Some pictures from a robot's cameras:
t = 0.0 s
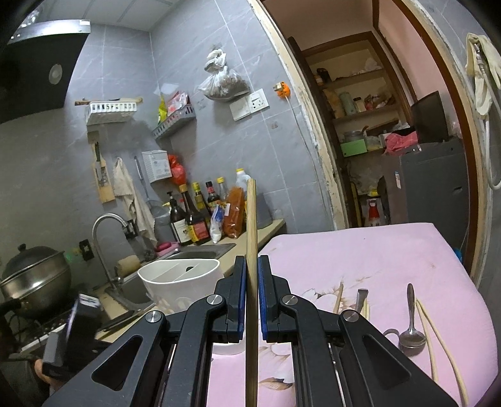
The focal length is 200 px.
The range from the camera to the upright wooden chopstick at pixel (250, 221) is 13.8 cm.
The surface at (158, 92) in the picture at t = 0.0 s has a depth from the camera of 100.7 cm.
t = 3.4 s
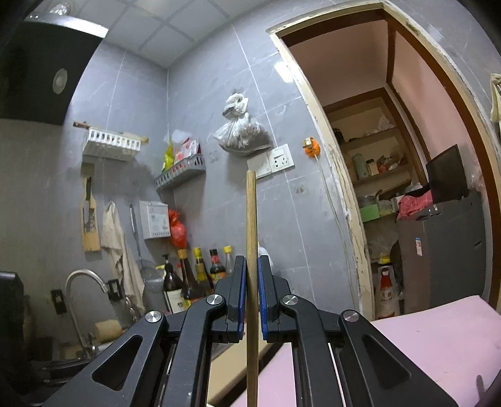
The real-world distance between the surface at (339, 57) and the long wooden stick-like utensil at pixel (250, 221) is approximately 206.0 cm.
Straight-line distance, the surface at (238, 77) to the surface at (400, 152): 167.8 cm.
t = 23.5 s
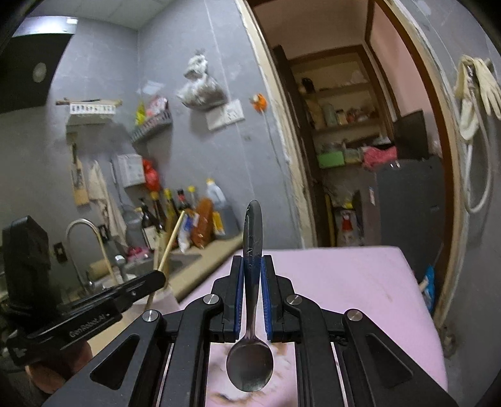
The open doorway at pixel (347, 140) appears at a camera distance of 167.6 cm.
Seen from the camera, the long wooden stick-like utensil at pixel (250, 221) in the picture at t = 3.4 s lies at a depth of 13.7 cm.
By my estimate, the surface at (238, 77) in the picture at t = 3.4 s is 80.6 cm from the camera.
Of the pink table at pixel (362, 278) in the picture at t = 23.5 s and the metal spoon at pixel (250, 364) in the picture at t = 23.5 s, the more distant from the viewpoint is the pink table.
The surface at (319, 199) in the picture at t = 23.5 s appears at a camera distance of 143.1 cm.
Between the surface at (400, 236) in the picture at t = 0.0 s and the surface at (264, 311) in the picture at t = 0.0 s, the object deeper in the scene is the surface at (400, 236) in the picture at t = 0.0 s.
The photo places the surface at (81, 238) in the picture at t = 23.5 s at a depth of 60.3 cm.
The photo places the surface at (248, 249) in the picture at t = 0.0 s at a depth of 12.2 cm.
